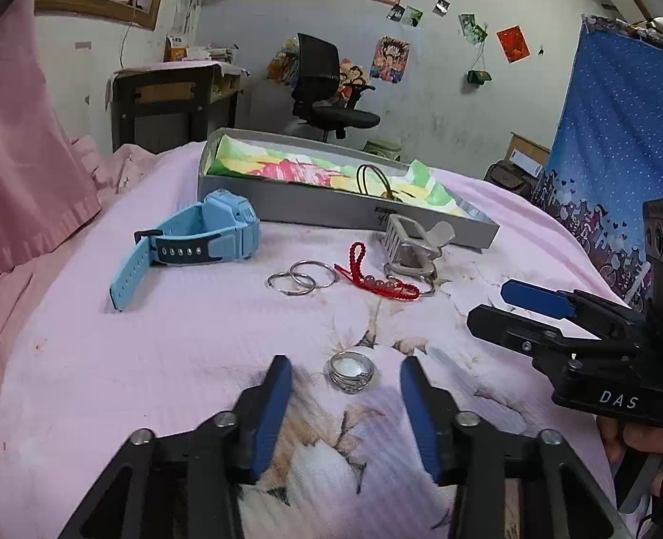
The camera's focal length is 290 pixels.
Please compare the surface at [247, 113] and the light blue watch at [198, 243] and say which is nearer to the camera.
the light blue watch at [198, 243]
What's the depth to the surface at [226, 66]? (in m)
0.87 meters
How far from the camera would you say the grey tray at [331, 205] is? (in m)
0.25 meters
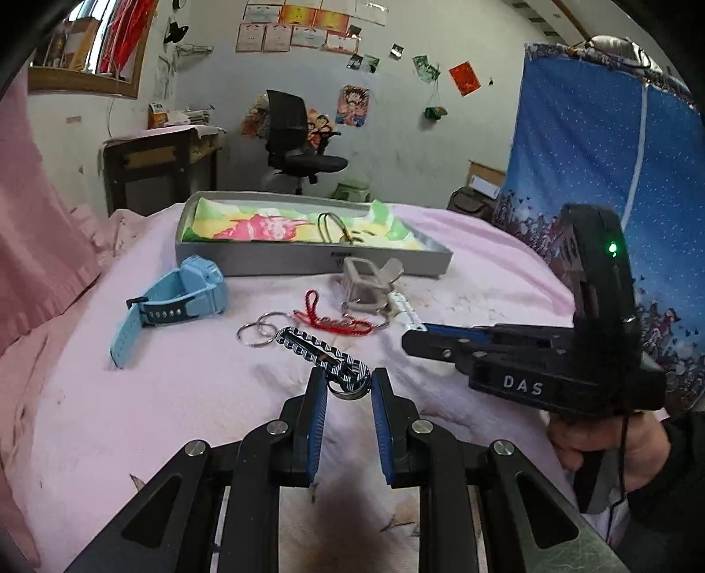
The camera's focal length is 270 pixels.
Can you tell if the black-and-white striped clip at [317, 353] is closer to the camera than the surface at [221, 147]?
yes
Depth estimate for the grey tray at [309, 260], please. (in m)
0.27 meters
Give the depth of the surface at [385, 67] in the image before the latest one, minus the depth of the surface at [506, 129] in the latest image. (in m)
-0.42 meters
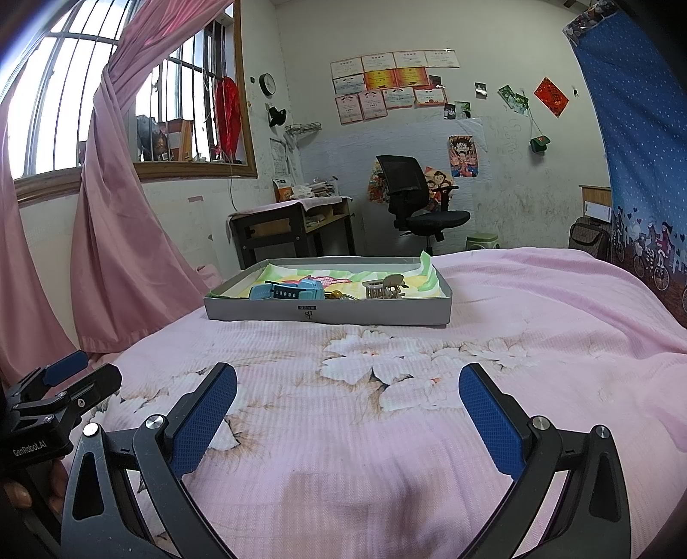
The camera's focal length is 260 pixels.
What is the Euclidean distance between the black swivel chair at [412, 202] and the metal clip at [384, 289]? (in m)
1.70 meters
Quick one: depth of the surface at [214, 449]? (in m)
0.13 meters
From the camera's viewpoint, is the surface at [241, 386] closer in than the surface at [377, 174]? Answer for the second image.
yes
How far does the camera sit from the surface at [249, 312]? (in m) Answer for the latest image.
0.34 meters
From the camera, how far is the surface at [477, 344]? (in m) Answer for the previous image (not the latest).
0.15 meters
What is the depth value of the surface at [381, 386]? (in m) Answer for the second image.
0.10 meters
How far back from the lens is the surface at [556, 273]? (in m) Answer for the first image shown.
0.39 meters
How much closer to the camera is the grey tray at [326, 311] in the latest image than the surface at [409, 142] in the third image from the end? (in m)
1.88 meters
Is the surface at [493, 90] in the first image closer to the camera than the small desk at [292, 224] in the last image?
no
